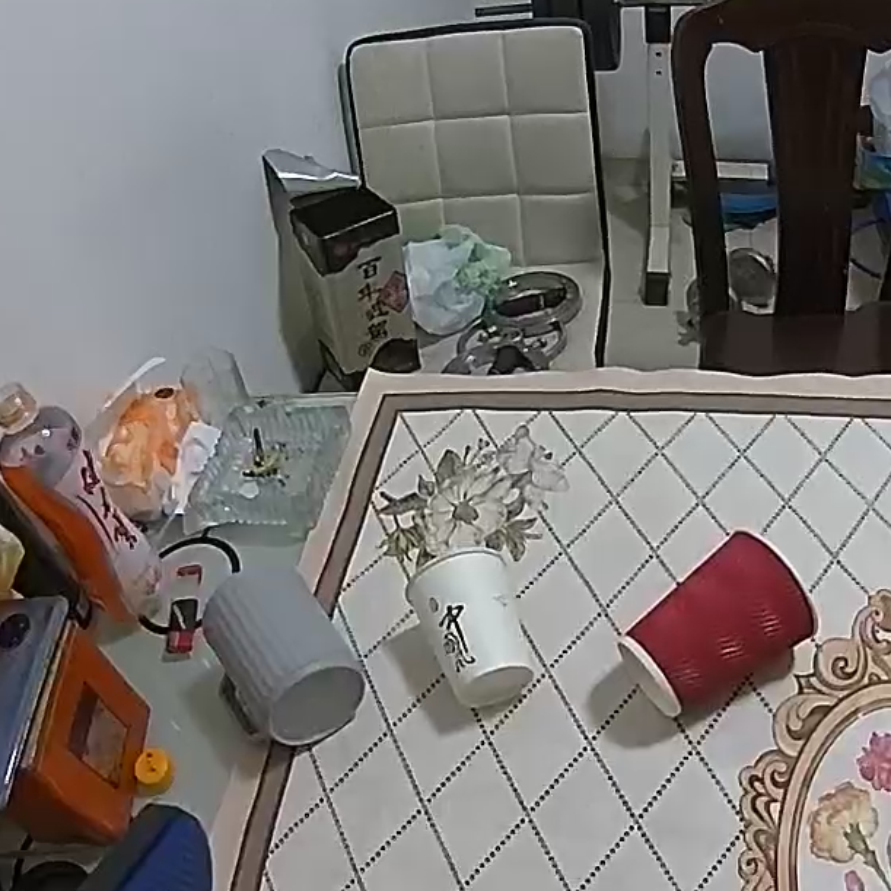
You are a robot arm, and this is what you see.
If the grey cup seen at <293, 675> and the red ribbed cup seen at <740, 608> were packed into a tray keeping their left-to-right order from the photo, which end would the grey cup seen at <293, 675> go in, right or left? left
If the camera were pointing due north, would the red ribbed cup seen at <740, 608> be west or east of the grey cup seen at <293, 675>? east
